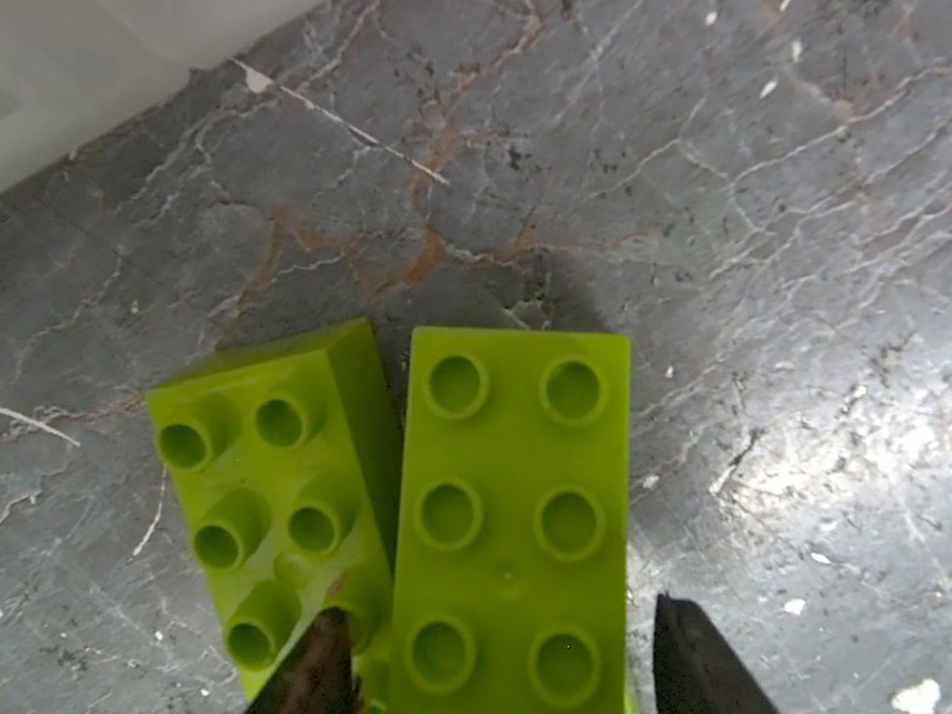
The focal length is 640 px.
Scanning the image column by column from right to left, which do you reach first, the long green brick at pixel <509, 595> or the shorter green brick at pixel <265, 478>?
(1) the shorter green brick (2) the long green brick
2
In the camera's view, which way would the long green brick at pixel <509, 595> need to slide to line up with the shorter green brick at pixel <265, 478>: right or left?
(1) right (2) left
2
